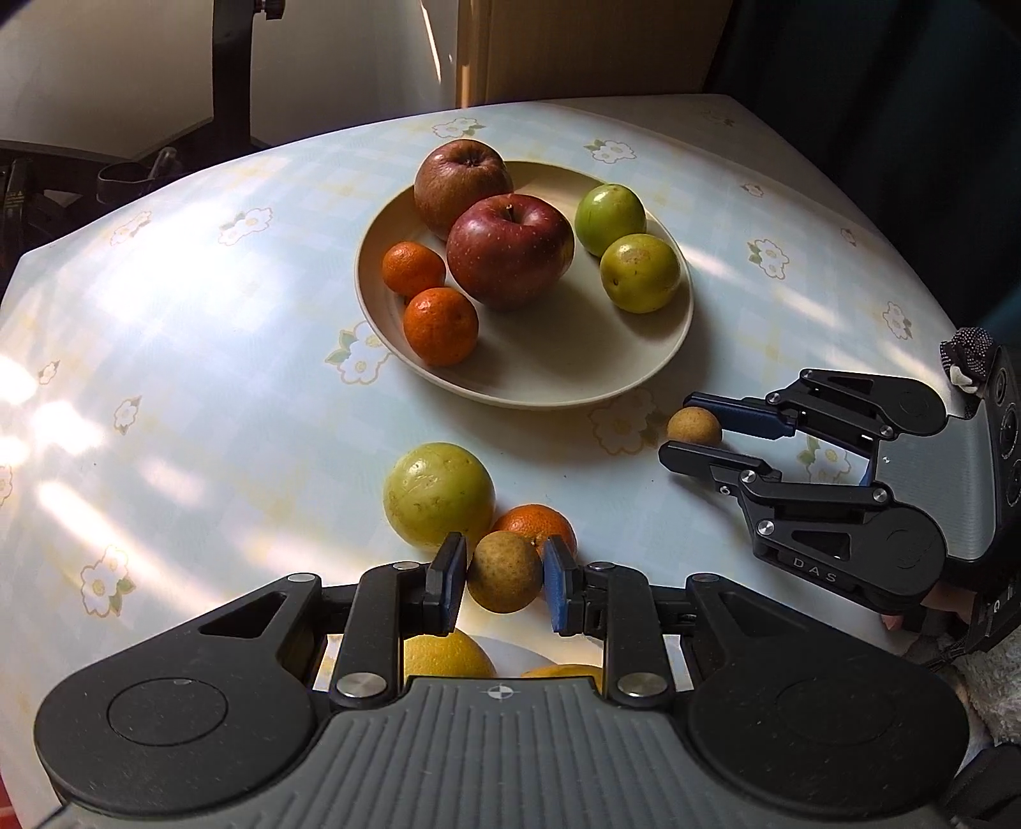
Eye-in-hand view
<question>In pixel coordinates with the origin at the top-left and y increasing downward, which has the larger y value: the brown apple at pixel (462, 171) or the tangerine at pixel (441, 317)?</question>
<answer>The tangerine.</answer>
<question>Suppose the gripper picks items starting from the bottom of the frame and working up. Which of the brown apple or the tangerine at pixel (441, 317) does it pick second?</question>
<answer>The brown apple.</answer>
